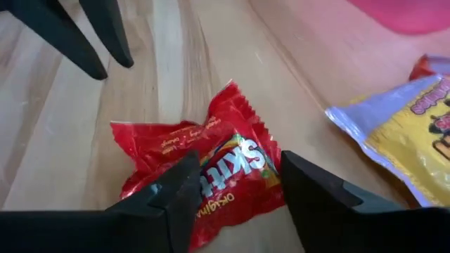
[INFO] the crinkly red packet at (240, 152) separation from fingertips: 7 millimeters
